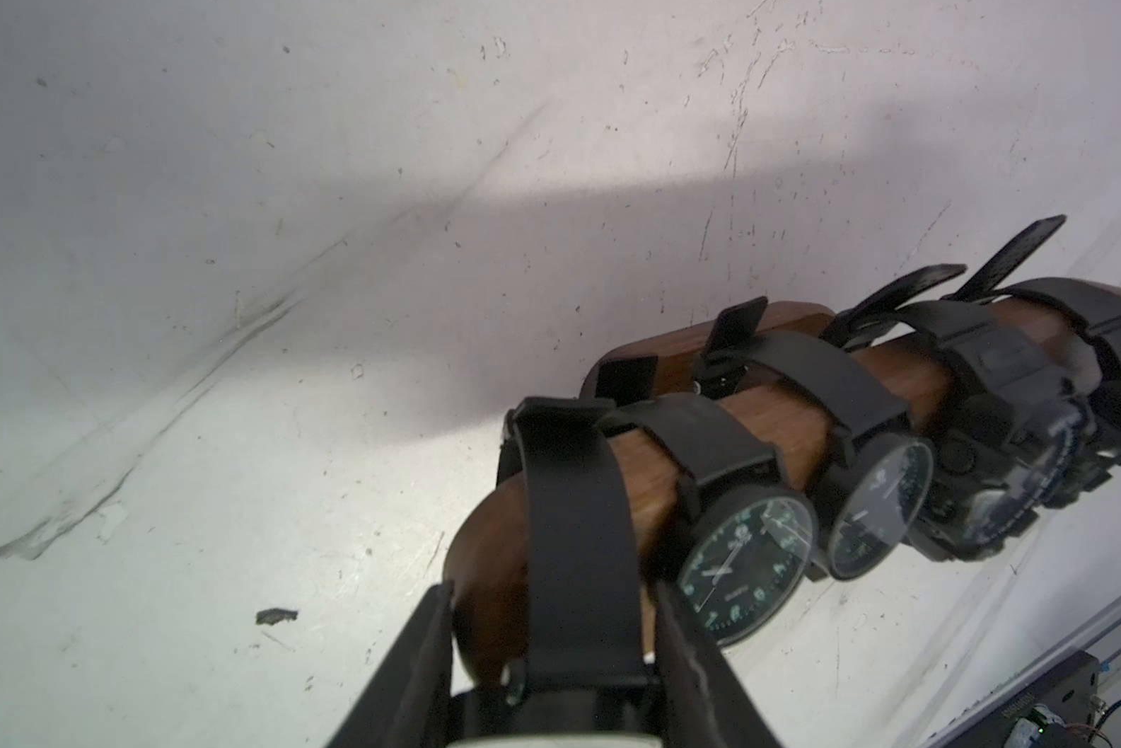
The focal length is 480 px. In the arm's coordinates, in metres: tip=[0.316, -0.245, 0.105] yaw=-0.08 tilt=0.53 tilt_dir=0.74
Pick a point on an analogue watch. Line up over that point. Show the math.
Analogue watch: pixel (746, 564)
Going straight down, the gripper lands at: (558, 612)
Gap right in the picture ≈ 0.033 m
Gap up in the picture ≈ 0.010 m
Picture right, in the arm's axes = (cos(yaw), sin(yaw)) = (cos(-0.08), sin(-0.08)) = (0.997, -0.080)
Picture up, in the arm's axes = (-sin(yaw), cos(yaw)) = (0.080, 0.997)
Move = gap right * picture right + gap up * picture up = 0.033 * (0.997, -0.080) + 0.010 * (0.080, 0.997) = (0.034, 0.007) m
Goal = tip + move = (0.316, -0.245) + (0.034, 0.007) = (0.350, -0.238) m
Length of the move = sqrt(0.034^2 + 0.007^2) = 0.035 m
Lined up to begin with (within 0.02 m)? 0.035 >= 0.02, so no
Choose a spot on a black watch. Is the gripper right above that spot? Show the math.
Black watch: pixel (572, 510)
Going straight down, the gripper lands at: (558, 612)
Gap right in the picture ≈ -0.004 m
Gap up in the picture ≈ 0.027 m
Picture right, in the arm's axes = (cos(yaw), sin(yaw)) = (cos(-0.08), sin(-0.08)) = (0.997, -0.080)
Picture up, in the arm's axes = (-sin(yaw), cos(yaw)) = (0.080, 0.997)
Move = gap right * picture right + gap up * picture up = -0.004 * (0.997, -0.080) + 0.027 * (0.080, 0.997) = (-0.002, 0.027) m
Goal = tip + move = (0.316, -0.245) + (-0.002, 0.027) = (0.314, -0.218) m
Length of the move = sqrt((-0.002)^2 + 0.027^2) = 0.027 m
Lined up (within 0.02 m)? 0.027 >= 0.02, so no
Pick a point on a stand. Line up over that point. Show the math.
Stand: pixel (796, 424)
Going straight down, the gripper lands at: (558, 612)
Gap right in the picture ≈ 0.056 m
Gap up in the picture ≈ 0.032 m
Picture right, in the arm's axes = (cos(yaw), sin(yaw)) = (cos(-0.08), sin(-0.08)) = (0.997, -0.080)
Picture up, in the arm's axes = (-sin(yaw), cos(yaw)) = (0.080, 0.997)
Move = gap right * picture right + gap up * picture up = 0.056 * (0.997, -0.080) + 0.032 * (0.080, 0.997) = (0.058, 0.027) m
Goal = tip + move = (0.316, -0.245) + (0.058, 0.027) = (0.374, -0.218) m
Length of the move = sqrt(0.058^2 + 0.027^2) = 0.064 m
Lined up to begin with (within 0.02 m)? 0.064 >= 0.02, so no
